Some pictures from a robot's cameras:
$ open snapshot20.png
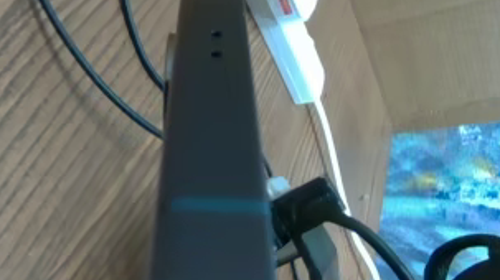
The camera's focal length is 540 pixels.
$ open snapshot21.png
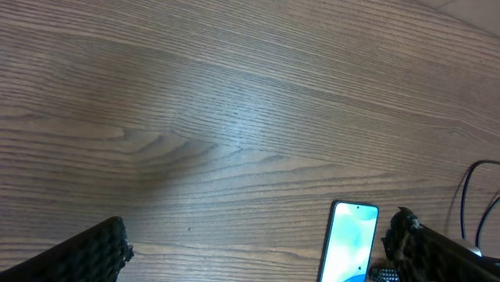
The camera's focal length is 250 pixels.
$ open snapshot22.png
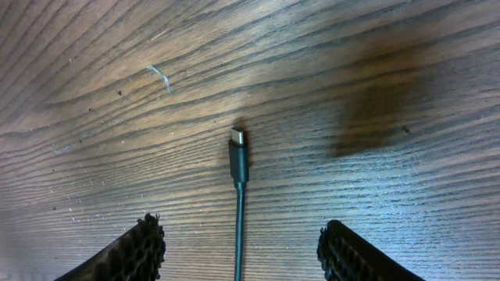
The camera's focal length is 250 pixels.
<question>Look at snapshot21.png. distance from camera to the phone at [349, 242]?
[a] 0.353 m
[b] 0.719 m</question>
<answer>a</answer>
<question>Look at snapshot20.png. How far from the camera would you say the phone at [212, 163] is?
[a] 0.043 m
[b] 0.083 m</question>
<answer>b</answer>
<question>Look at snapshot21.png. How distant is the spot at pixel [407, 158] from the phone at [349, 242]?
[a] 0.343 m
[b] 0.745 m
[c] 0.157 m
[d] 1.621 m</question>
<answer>c</answer>
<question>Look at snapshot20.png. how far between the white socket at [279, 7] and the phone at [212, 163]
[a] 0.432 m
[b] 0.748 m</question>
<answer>a</answer>
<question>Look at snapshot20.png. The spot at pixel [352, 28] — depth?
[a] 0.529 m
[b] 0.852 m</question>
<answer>b</answer>
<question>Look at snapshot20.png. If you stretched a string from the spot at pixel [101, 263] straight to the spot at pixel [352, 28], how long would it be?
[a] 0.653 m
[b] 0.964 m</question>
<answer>a</answer>
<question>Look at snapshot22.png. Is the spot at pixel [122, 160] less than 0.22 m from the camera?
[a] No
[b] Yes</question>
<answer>b</answer>
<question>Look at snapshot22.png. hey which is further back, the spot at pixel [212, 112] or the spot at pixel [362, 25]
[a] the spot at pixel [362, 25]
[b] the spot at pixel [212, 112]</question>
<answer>b</answer>
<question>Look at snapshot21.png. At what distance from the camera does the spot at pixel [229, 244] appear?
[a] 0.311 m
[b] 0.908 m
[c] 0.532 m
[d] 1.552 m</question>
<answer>a</answer>
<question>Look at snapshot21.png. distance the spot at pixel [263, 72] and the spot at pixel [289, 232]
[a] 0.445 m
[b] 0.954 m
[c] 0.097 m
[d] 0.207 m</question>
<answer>d</answer>
